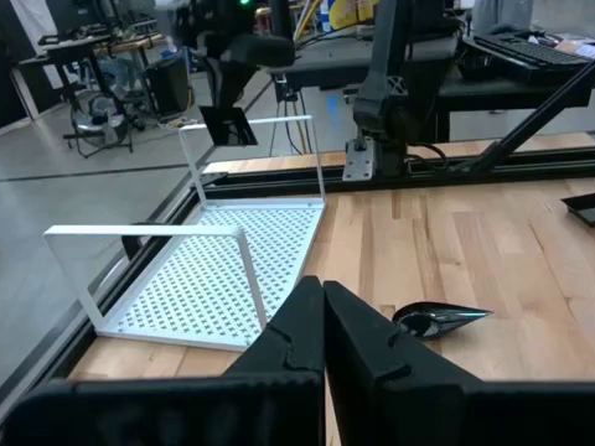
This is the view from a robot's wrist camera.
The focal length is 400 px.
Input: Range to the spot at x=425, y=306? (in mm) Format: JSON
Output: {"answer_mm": 430}
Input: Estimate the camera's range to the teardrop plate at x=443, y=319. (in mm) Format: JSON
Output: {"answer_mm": 406}
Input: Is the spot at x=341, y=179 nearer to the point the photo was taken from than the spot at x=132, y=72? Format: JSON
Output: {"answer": true}
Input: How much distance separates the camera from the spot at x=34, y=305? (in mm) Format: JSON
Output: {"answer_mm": 2033}
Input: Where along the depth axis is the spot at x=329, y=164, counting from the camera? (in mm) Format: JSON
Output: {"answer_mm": 797}
